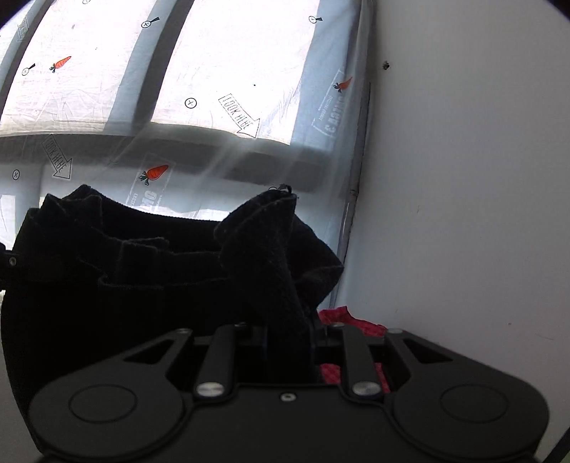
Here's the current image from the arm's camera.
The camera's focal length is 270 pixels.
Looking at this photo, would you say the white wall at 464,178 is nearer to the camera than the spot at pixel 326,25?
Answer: Yep.
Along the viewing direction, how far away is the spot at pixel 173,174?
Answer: 0.567 metres.
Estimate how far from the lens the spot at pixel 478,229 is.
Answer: 0.358 metres.
